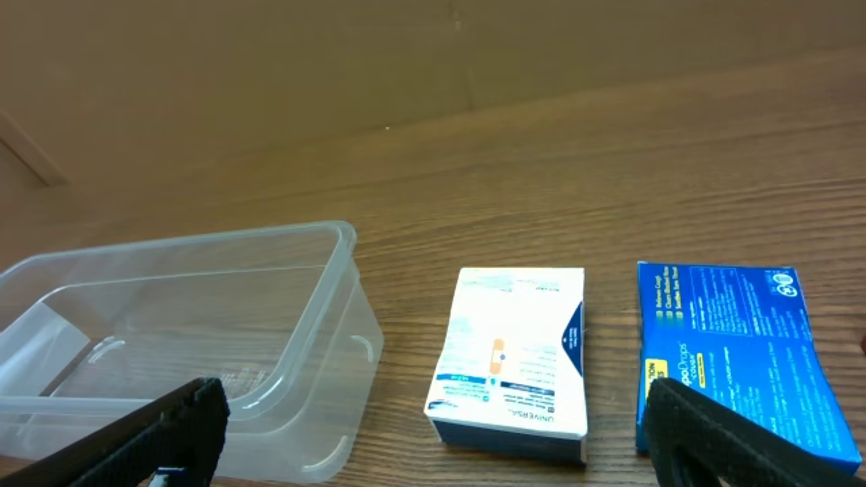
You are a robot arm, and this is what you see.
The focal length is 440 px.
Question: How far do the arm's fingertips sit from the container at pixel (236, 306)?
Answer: Close to 30.9 centimeters.

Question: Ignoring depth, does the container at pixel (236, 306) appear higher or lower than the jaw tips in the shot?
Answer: In the shot, the container at pixel (236, 306) appears higher than the jaw tips.

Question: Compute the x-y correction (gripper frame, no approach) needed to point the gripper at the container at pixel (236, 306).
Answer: It's 16.0 centimeters to the left and 12.7 centimeters down in the gripper's frame.

